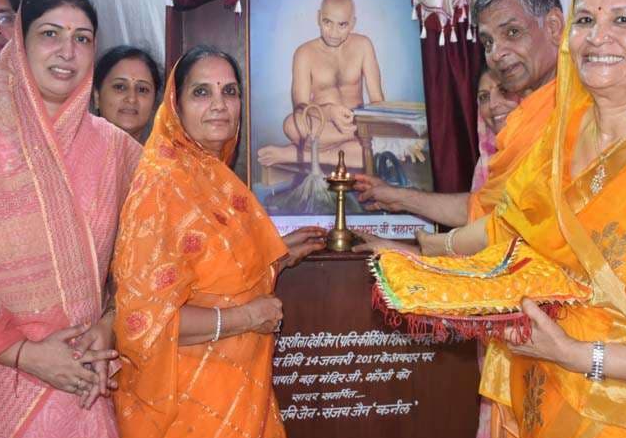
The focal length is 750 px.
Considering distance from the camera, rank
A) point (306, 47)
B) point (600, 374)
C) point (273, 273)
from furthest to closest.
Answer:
1. point (306, 47)
2. point (273, 273)
3. point (600, 374)

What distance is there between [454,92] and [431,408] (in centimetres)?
177

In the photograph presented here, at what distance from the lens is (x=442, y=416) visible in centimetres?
298

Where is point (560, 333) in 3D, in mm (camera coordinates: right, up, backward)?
(563, -260, -1688)

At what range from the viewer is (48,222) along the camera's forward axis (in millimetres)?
2150

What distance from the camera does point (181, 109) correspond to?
8.23 ft

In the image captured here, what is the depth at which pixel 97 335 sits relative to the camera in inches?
86.5

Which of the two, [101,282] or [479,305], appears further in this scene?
[101,282]

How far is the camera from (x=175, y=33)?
3.82 metres

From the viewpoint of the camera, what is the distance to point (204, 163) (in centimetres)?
249

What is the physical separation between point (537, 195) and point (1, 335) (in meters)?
1.50

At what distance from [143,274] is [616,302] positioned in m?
1.30

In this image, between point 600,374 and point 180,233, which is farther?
point 180,233

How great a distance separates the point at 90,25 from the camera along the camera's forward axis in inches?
91.8

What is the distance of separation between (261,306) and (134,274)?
0.45m

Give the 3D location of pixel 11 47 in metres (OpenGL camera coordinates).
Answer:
(-0.91, 0.52, -2.25)

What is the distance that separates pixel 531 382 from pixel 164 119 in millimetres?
1368

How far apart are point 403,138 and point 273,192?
777 mm

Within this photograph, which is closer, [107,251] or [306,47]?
[107,251]

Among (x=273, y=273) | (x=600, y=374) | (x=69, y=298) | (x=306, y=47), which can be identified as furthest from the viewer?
(x=306, y=47)

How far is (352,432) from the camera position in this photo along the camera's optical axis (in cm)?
297

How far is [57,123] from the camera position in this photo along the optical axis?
2276 mm

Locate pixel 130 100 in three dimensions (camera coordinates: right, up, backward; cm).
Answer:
(-86, 56, -354)
